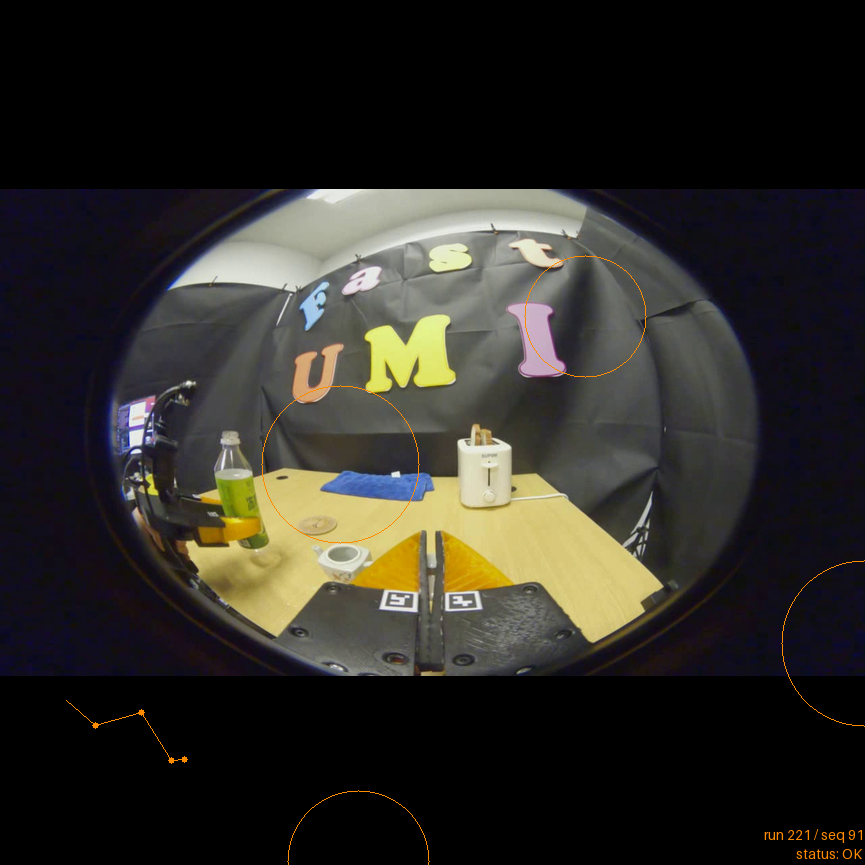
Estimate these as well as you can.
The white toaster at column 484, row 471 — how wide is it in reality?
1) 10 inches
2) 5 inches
2
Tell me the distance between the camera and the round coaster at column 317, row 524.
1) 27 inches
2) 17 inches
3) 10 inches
2
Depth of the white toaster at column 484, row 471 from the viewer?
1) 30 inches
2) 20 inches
2
